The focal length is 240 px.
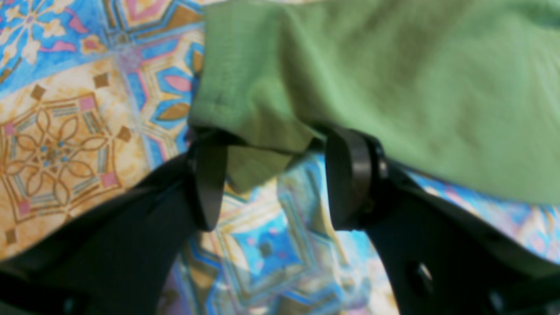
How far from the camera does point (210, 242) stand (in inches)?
5.10

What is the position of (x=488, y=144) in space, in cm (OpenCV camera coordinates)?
(12.8, -0.9, 14.8)

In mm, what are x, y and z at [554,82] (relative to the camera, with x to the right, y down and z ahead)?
(188, -53, 161)

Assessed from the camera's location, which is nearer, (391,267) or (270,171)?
(391,267)

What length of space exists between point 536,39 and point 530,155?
88mm

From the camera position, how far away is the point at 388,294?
5.19 inches

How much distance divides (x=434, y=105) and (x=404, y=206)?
0.10m

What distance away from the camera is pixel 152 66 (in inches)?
5.66

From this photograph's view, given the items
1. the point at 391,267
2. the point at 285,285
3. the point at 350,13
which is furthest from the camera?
the point at 350,13

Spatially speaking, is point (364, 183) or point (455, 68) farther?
point (455, 68)

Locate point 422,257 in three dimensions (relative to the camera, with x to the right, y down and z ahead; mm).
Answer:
(38, 27, 65)

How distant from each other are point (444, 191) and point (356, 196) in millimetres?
93

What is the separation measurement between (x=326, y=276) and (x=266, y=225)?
0.141 feet

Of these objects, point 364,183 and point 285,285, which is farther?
point 285,285

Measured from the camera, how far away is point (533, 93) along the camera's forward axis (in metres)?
0.16

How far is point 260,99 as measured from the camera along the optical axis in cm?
13.3

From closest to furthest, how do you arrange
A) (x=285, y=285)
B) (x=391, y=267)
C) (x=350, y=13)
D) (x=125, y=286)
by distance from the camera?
(x=125, y=286)
(x=391, y=267)
(x=285, y=285)
(x=350, y=13)

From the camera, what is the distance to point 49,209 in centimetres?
12.7

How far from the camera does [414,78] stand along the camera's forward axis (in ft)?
0.47

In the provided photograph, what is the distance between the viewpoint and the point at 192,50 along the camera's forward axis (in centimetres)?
14.7

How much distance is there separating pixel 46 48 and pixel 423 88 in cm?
23.0

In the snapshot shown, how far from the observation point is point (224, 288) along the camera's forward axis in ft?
0.41
